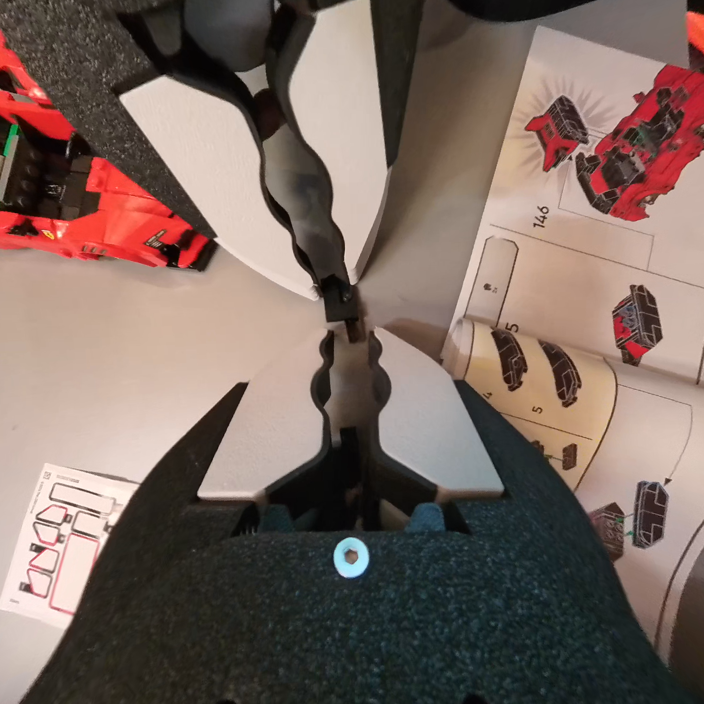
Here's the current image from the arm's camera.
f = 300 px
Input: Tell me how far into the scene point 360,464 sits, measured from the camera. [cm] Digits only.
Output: 14.2
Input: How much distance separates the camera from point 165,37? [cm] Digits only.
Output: 6.7
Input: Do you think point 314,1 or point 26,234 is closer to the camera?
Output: point 314,1
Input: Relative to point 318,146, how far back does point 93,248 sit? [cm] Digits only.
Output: 3.4
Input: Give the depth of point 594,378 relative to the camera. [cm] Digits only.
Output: 12.3
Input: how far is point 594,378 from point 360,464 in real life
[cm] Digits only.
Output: 10.8
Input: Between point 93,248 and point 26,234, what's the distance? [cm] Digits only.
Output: 2.8
